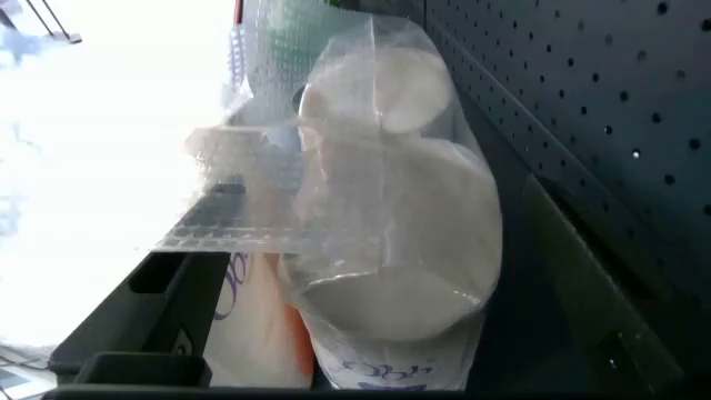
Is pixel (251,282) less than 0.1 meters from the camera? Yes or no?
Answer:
No
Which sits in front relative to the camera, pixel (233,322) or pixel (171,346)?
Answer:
The closer one is pixel (171,346).
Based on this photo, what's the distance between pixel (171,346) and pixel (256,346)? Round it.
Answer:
About 0.11 meters, straight-line.
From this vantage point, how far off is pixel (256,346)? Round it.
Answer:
0.18 meters from the camera.
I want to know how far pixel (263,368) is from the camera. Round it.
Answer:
0.19 meters or so.
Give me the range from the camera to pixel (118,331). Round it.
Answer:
Roughly 0.07 meters from the viewpoint.
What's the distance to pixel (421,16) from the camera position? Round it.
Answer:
Around 0.52 meters.
